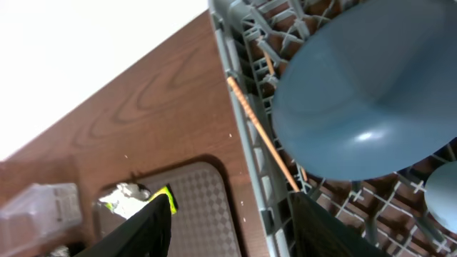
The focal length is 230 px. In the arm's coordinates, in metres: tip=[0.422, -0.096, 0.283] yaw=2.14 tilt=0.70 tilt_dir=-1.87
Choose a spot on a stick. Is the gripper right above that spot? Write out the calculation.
Stick: pixel (230, 81)
Where the gripper would land: (304, 173)
Error right in the image ≈ -0.093 m
Error up in the image ≈ 0.114 m
Image right, in the arm's axes = (cos(yaw), sin(yaw)) = (cos(2.14), sin(2.14)) = (-0.539, 0.842)
Image up, in the arm's axes = (-sin(yaw), cos(yaw)) = (-0.842, -0.539)
Move = error right * image right + error up * image up = -0.093 * (-0.539, 0.842) + 0.114 * (-0.842, -0.539) = (-0.046, -0.140) m
New position = tip + move = (0.422, -0.096) + (-0.046, -0.140) = (0.376, -0.236) m
Length of the move = sqrt((-0.046)^2 + (-0.140)^2) = 0.147 m
Lined up (within 0.02 m)? 0.147 >= 0.02, so no
